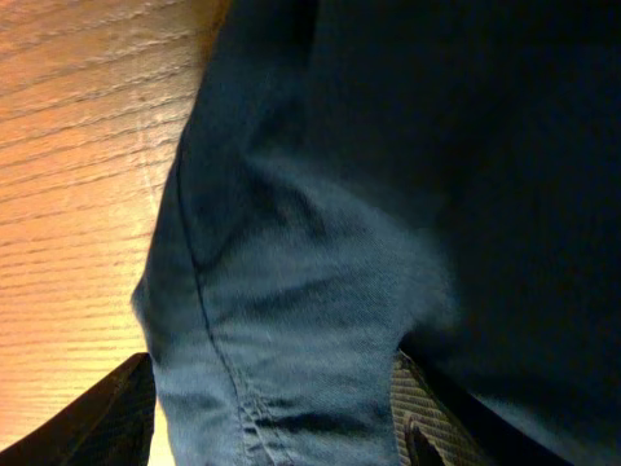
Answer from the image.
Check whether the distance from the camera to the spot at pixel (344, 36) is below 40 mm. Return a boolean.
false
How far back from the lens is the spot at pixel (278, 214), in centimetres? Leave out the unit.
7.9
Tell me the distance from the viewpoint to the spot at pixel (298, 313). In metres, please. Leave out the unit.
0.089
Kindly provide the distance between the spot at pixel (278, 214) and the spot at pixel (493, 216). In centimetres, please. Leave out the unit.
3.7
